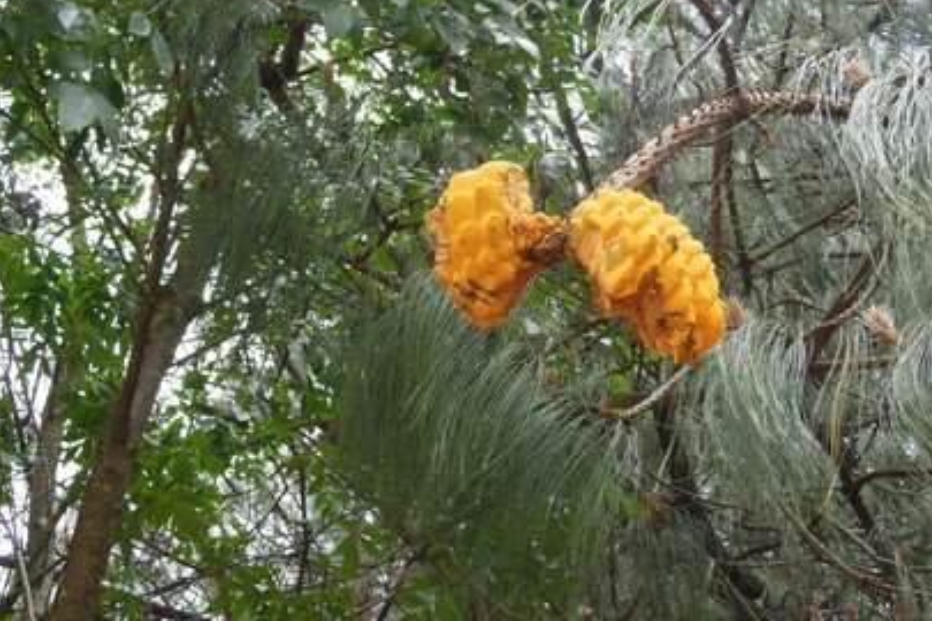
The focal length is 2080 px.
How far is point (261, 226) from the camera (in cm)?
193.5
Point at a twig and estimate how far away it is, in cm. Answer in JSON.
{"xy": [654, 394], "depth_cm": 168.5}
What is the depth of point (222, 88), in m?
2.05
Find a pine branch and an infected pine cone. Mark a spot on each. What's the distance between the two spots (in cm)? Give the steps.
Pine branch: pixel (716, 118), depth ≈ 174.9 cm
Infected pine cone: pixel (650, 272), depth ≈ 149.5 cm
Offset across the image ≈ 14.3 cm
Depth offset = 174.9 - 149.5 = 25.4 cm
Straight-line distance = sqrt(offset across the image^2 + depth offset^2) = sqrt(14.3^2 + 25.4^2) = 29.1 cm
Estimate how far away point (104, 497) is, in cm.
220.8
